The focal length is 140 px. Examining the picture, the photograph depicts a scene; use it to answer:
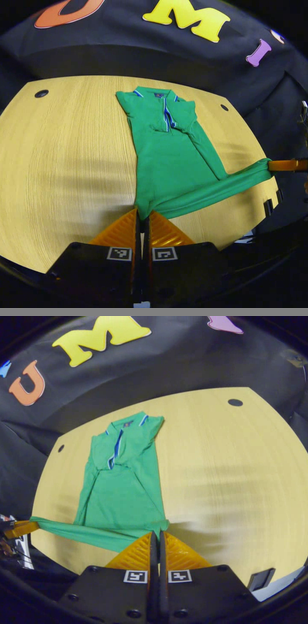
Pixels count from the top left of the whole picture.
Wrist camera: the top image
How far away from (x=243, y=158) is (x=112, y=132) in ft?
1.397

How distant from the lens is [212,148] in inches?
14.14

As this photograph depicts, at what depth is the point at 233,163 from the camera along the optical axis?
14.49 inches

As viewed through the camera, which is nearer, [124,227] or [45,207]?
[124,227]

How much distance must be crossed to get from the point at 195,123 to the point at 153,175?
9.54 inches

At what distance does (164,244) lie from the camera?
0.078m

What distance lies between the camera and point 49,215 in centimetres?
16.1

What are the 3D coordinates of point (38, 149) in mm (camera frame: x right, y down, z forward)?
(-243, -13, 214)

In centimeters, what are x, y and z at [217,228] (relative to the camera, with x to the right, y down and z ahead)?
(15.2, 19.8, 25.1)

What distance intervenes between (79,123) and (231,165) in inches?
16.88

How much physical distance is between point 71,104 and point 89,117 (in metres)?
0.086

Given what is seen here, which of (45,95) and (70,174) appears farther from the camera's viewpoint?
(45,95)

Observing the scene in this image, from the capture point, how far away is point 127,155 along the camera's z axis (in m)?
0.276

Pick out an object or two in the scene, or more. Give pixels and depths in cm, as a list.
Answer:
- green shirt [172,171]: 28.2 cm
- wooden table [52,162]: 21.3 cm

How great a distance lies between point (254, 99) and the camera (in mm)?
691

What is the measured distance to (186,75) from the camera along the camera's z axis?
20.00 inches

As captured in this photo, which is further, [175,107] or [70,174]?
[175,107]

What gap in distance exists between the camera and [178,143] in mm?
332
